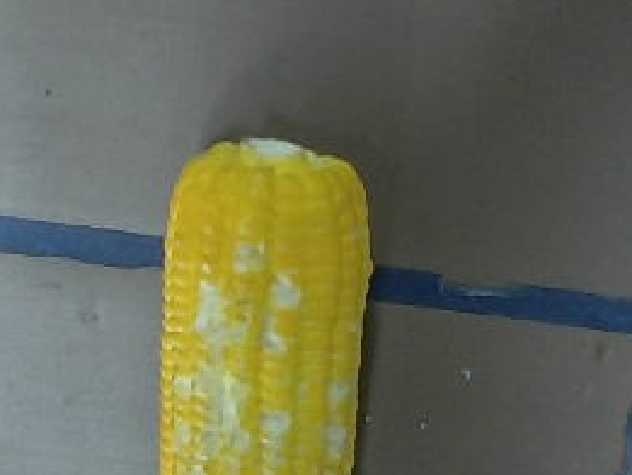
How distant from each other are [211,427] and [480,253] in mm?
90

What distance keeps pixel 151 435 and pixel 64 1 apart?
12.2 centimetres

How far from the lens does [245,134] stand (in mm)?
297

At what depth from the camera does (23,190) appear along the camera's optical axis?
298mm

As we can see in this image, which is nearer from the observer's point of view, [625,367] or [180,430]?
[180,430]

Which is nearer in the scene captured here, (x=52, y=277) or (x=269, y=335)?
(x=269, y=335)

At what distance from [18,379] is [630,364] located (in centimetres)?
17.1

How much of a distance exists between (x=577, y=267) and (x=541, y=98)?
0.048m

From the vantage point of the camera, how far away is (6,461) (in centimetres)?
31.6

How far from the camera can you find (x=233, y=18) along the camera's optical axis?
0.290 m

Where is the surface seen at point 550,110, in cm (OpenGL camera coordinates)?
(6.2, 3.3, -29.9)

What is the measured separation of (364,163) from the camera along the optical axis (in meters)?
0.300

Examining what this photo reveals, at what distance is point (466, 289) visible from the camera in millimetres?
309

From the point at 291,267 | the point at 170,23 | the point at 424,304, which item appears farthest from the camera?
the point at 424,304

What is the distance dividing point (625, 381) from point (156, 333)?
132 mm

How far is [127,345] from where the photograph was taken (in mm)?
310

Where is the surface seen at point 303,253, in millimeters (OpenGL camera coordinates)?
(-3, -4, -257)

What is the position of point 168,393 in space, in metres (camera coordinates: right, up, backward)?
(-0.037, -0.039, -0.277)

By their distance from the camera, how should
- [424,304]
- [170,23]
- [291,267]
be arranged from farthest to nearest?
[424,304] > [170,23] > [291,267]

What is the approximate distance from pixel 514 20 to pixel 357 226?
7.3 cm

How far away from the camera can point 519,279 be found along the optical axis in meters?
0.310

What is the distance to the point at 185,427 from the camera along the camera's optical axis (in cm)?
27.2
